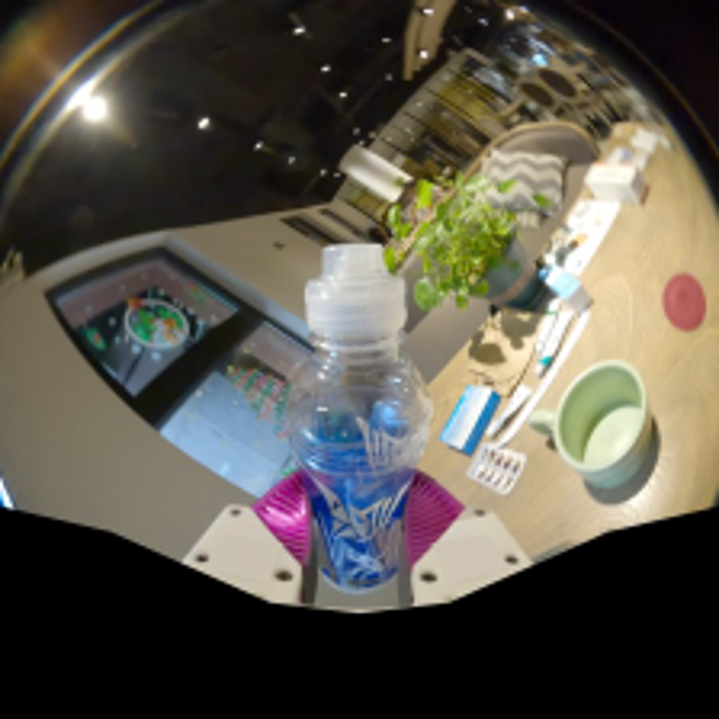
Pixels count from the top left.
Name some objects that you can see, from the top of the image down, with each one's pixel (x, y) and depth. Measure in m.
zigzag patterned pillow: [528, 174]; 0.888 m
green potted plant: [467, 245]; 0.404 m
blue and white box: [476, 406]; 0.407 m
white blister pack: [499, 470]; 0.318 m

